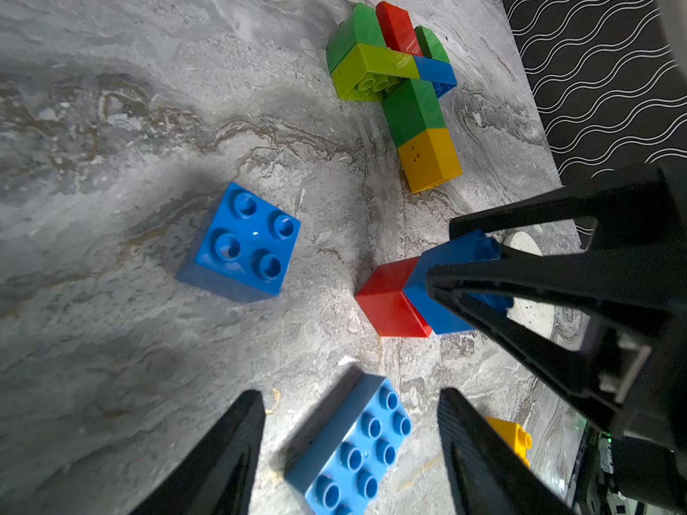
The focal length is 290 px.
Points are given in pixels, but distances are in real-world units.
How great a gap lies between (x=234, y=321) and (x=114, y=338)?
0.043 m

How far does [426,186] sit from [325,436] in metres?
0.175

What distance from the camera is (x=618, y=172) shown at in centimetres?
10.9

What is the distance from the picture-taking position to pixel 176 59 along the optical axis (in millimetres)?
141

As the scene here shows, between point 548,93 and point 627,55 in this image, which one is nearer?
point 627,55

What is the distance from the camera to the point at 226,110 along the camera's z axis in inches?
5.98

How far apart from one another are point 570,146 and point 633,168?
1.942 feet

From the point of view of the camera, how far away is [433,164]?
0.217m

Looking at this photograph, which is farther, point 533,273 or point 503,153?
point 503,153

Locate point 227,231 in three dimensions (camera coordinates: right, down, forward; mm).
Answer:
(-41, -9, 103)

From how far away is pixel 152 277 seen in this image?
0.396 feet

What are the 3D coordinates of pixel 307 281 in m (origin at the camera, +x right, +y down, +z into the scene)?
(-0.020, 0.012, 0.164)

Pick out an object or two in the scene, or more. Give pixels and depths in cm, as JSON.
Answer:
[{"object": "light blue oblong brick", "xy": [349, 450], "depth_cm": 13.6}]

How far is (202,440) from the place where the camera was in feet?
0.244

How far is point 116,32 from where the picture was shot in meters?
0.127

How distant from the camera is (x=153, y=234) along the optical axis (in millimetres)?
123

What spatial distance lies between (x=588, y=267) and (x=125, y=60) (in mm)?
196

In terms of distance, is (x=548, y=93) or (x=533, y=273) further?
(x=548, y=93)
